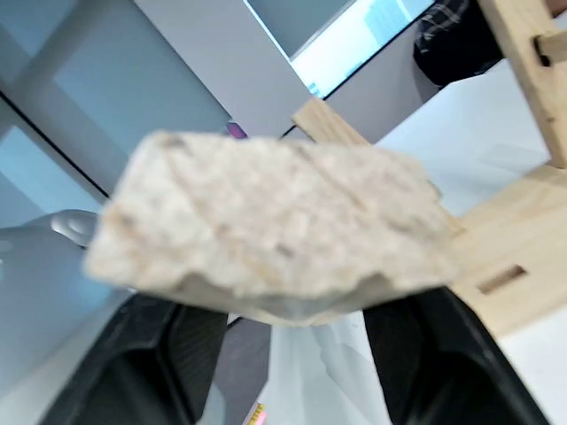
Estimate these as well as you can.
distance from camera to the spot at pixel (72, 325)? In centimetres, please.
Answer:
around 21.4 cm
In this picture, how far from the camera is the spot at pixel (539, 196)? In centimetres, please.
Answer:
around 27.9 cm
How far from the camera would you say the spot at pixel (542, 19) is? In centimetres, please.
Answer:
around 21.3 cm
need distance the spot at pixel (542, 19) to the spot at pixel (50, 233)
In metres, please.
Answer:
around 0.481 m
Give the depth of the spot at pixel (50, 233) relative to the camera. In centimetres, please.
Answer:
around 26.3 cm
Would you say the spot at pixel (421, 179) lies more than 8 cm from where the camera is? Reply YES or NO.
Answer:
NO
